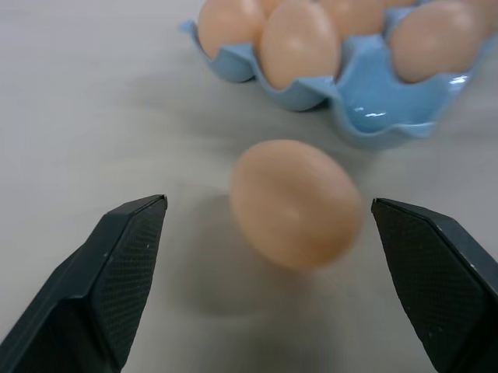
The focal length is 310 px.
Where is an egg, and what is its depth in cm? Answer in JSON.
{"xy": [296, 202], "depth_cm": 9.4}
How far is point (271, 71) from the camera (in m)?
0.152
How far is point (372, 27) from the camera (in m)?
0.163
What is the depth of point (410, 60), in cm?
15.7
